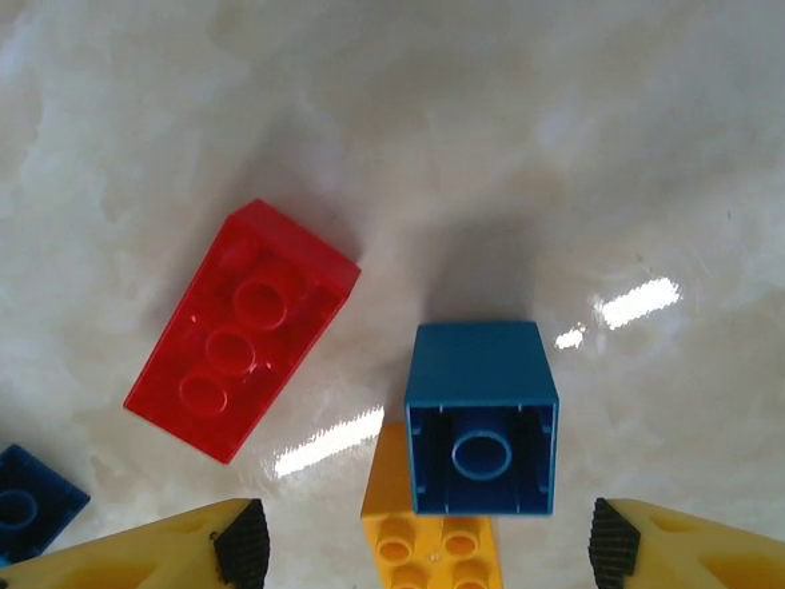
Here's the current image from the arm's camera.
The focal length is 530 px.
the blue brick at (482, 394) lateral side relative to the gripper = right
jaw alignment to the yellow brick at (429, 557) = left: 0.0 centimeters, down: 3.7 centimeters
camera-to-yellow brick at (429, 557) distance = 13.2 centimeters
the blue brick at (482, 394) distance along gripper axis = 2.2 centimeters
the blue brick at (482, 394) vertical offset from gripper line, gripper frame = up: 1.3 centimeters
